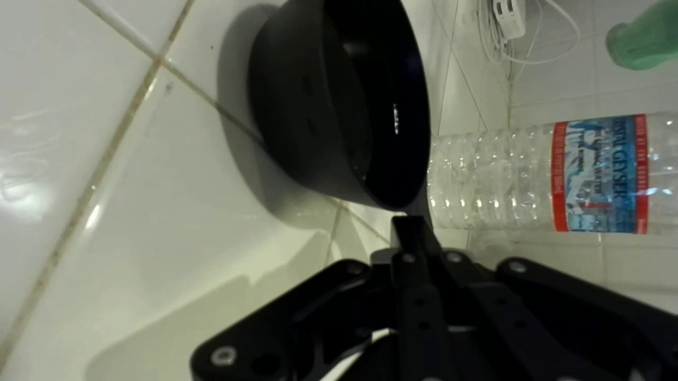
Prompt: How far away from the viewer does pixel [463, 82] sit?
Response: approximately 41.4 cm

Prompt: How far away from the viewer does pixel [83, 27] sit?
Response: approximately 11.0 cm

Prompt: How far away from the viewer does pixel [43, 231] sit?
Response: approximately 10.0 cm

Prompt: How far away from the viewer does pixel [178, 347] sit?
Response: approximately 13.1 cm

